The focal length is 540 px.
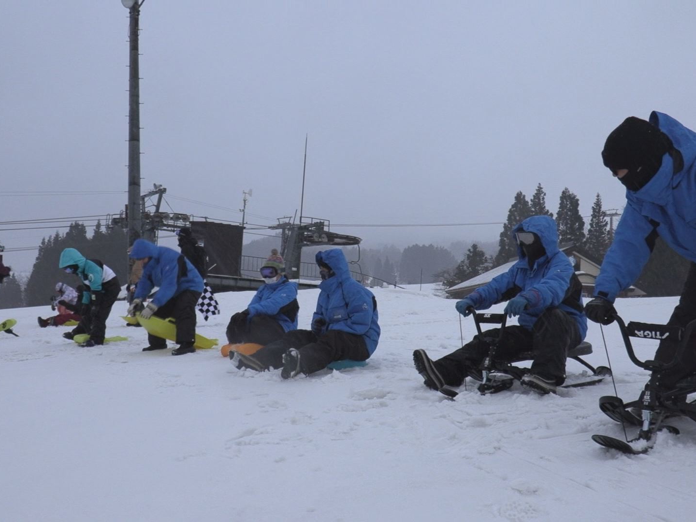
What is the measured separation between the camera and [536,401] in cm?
349

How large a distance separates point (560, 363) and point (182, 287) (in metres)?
4.55

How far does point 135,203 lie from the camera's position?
11441 millimetres

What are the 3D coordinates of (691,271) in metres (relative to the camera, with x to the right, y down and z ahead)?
(2.07, 0.07, 3.28)

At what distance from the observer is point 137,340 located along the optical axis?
26.0 feet

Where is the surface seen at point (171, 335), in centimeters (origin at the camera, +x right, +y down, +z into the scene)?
(-220, 93, 665)

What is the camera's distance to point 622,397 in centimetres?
359

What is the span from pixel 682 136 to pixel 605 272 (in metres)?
0.80

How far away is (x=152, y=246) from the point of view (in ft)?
22.3

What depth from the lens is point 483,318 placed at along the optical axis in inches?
157

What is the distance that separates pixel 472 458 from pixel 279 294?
11.7 ft

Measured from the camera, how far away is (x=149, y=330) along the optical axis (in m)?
6.58

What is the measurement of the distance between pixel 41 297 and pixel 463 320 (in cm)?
5172

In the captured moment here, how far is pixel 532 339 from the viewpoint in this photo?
4.14 metres

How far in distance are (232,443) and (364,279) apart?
2494 cm

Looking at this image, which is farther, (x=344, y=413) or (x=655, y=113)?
(x=344, y=413)

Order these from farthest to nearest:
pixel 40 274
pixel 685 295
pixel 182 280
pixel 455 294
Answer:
pixel 40 274, pixel 455 294, pixel 182 280, pixel 685 295

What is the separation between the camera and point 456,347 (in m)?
6.50

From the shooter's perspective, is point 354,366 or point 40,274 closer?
point 354,366

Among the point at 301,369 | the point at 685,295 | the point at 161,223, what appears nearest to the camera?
the point at 685,295

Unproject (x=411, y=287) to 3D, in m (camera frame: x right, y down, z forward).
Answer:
(4.44, 1.86, 37.82)

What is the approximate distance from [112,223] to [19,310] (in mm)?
8450

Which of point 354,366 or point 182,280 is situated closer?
point 354,366
